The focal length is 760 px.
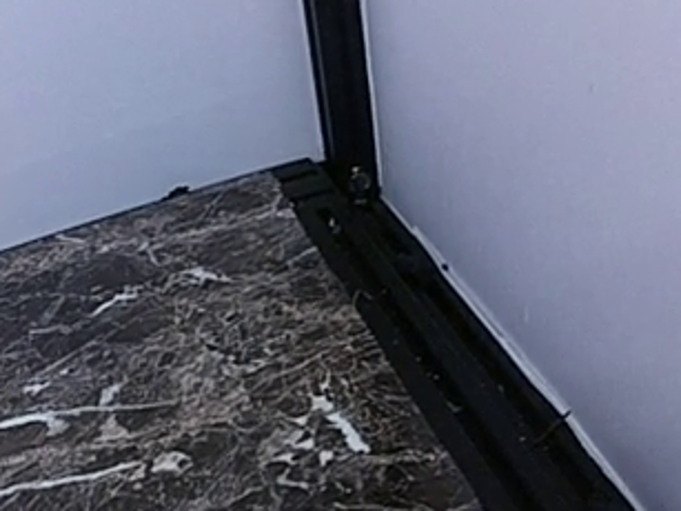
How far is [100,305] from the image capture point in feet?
1.29

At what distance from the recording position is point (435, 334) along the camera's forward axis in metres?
0.36

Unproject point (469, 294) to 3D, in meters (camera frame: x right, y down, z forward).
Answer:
(0.072, 0.021, 0.421)

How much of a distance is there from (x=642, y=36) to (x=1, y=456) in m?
0.31

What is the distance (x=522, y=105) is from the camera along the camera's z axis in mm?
317

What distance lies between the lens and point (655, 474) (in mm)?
281

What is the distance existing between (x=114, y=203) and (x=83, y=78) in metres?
0.09

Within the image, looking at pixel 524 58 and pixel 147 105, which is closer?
pixel 524 58

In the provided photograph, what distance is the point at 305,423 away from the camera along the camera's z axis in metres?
0.31

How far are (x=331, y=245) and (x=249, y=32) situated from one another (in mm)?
158

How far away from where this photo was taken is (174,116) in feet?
1.60

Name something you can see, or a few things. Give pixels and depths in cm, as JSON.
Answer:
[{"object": "black rail", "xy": [475, 367], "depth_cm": 36.0}]

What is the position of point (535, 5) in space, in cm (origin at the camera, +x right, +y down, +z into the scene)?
(7.7, -9.9, 28.4)

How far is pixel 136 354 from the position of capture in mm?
358

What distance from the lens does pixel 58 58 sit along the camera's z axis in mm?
440

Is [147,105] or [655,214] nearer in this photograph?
[655,214]

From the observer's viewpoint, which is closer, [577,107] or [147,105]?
[577,107]

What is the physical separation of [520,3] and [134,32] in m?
0.26
